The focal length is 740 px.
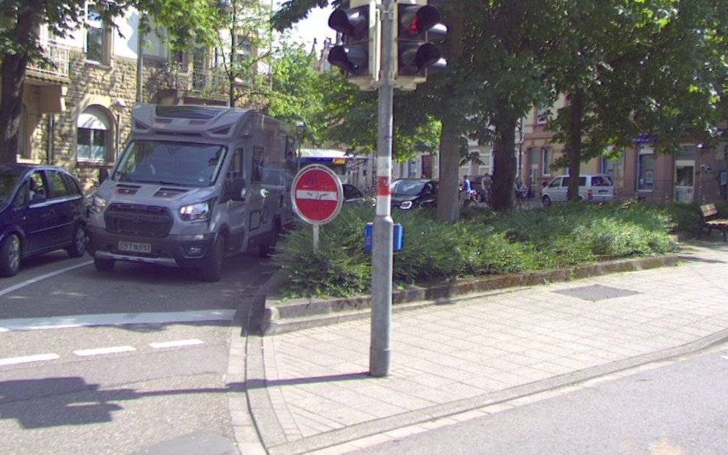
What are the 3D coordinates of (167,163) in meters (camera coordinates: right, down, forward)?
(-3.24, -1.02, 11.86)

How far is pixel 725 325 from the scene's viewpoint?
8701mm

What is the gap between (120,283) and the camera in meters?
9.50

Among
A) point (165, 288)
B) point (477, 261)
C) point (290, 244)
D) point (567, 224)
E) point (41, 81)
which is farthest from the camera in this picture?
point (41, 81)

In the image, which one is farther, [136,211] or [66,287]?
[136,211]

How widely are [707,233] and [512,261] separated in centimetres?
1208

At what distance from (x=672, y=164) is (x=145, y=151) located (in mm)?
40349

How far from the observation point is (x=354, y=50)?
18.2 ft

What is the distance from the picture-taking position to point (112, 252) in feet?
32.3

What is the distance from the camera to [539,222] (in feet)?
45.9

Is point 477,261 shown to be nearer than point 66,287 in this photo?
No

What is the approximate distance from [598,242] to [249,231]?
221 inches

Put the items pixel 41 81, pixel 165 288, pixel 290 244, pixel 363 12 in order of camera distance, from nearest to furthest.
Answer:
pixel 363 12, pixel 290 244, pixel 165 288, pixel 41 81

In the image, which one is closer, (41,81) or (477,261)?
(477,261)

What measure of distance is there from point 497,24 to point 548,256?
6205mm

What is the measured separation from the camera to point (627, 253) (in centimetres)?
1291

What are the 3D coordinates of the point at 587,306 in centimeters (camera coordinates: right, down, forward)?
(252, 86, 922)

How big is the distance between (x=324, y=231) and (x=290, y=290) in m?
1.14

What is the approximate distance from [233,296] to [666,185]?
138ft

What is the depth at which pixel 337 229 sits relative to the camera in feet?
29.3

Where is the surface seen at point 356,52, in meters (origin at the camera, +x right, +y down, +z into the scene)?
(-0.06, -1.26, 5.50)

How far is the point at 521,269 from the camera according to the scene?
35.0 ft

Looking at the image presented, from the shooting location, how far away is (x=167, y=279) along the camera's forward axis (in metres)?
10.2
